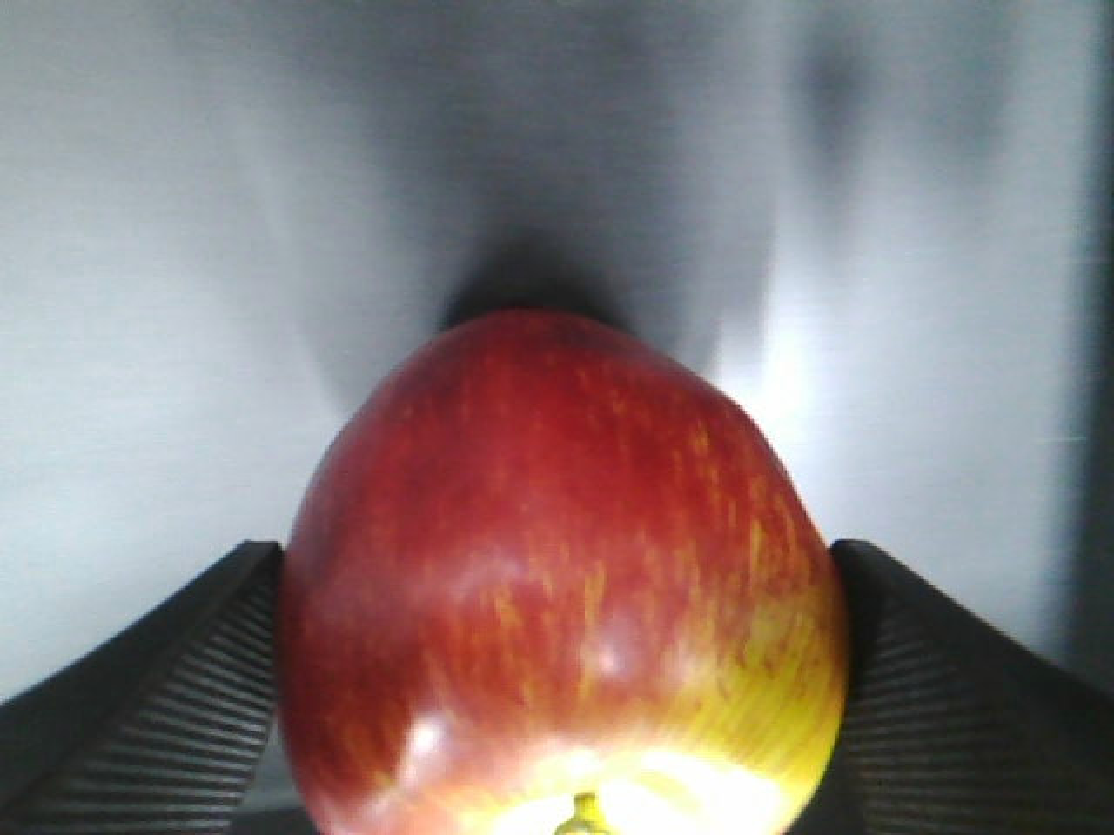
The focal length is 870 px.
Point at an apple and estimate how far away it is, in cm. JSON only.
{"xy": [563, 613], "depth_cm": 8.6}
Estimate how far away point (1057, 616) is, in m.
0.187
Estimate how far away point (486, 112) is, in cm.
13.8
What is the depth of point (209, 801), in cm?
9.8
